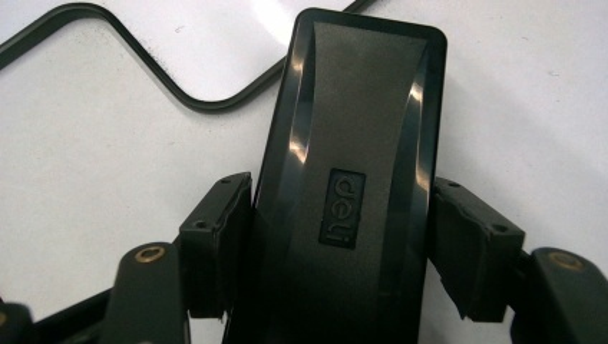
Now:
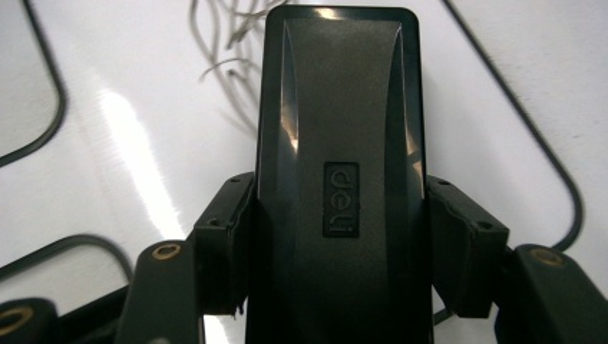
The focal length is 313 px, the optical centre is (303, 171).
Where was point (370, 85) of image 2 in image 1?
moved
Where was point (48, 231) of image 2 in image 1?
[38, 16]
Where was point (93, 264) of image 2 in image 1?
[84, 31]
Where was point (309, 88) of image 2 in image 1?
moved
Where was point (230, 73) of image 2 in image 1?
out of view
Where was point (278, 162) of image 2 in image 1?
moved
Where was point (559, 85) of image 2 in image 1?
out of view
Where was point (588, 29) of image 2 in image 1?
out of view
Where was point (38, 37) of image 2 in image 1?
out of view
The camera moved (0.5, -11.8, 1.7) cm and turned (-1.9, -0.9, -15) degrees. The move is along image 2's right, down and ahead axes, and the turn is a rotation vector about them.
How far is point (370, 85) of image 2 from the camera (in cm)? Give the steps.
Same point in image 1: it moved, so can't triangulate
Estimated depth ≈ 8.2 cm
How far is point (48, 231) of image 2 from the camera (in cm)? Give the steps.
Same point in image 1: (38, 16)
Lens distortion: small
Corrected for the turn = (38, 16) rotated by (1.9, 0.9, 15) degrees = (92, -59)
Parallax in y = -59 - 231 = -290 px
Pixels from centre = -59 - 171 = -230 px
Depth = (focal length * move down - pixels from centre * move ahead) / parallax = (313 * (-11.8) - (-230) * 1.7) / (-290) = (-3693.4 - (-391)) / (-290) = -3302.4 / (-290) = 11.4 cm
